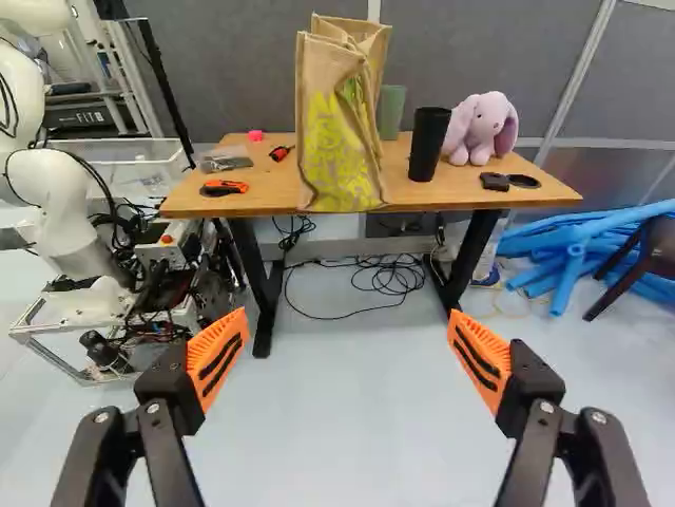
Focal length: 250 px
* **camera range to the floor located at (348, 433):** 0.829 m
* **the desk located at (250, 179) range from camera:** 0.686 m
* **the bag located at (340, 143) depth (from camera):** 0.480 m
* **the spot at (427, 164) depth (from camera):** 0.649 m
* **the spot at (622, 116) depth:** 1.169 m
